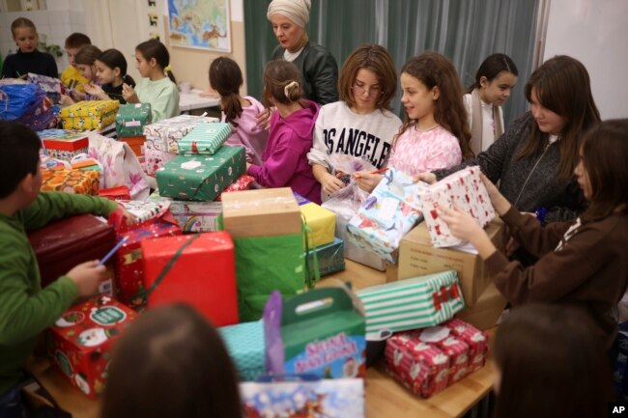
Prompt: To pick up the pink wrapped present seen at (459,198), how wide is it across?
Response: Roughly 19.7 centimeters.

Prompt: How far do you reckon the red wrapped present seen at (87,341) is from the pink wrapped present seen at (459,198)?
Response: Roughly 102.6 centimeters.

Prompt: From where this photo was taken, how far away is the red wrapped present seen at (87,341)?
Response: Roughly 196.9 centimeters.

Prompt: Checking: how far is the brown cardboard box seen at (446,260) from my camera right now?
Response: Roughly 218.3 centimeters.

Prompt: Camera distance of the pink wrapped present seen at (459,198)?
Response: Roughly 219.3 centimeters.

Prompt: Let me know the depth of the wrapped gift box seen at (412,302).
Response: Roughly 206.1 centimeters.

